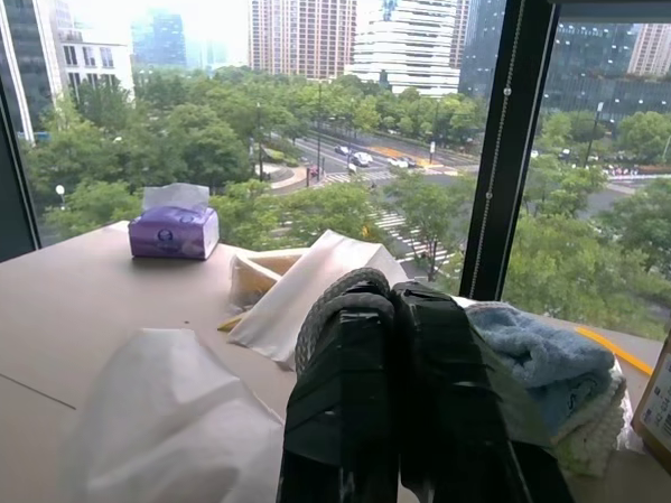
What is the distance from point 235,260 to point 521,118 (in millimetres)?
502

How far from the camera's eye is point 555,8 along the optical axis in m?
0.628

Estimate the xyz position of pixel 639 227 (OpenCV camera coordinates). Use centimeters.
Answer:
(54.7, -4.2, 78.3)

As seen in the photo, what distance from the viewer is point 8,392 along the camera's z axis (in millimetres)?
384

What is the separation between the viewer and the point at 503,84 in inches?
27.31

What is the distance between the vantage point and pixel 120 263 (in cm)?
64.9

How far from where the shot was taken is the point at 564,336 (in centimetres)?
33.7

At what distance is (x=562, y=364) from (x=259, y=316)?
0.991 ft

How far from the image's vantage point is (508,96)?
69.9cm

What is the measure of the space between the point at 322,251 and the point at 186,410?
0.346 meters

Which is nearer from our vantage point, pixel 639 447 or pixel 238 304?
pixel 639 447

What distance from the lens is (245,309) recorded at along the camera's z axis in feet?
1.705

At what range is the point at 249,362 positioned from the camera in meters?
0.439

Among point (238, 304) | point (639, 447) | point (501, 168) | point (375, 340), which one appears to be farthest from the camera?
point (501, 168)

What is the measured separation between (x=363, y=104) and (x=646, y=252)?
0.599 metres

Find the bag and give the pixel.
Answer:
[164, 436]

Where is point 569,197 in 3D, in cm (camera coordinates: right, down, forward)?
(42.2, -9.7, 78.8)

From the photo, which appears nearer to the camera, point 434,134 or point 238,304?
point 238,304
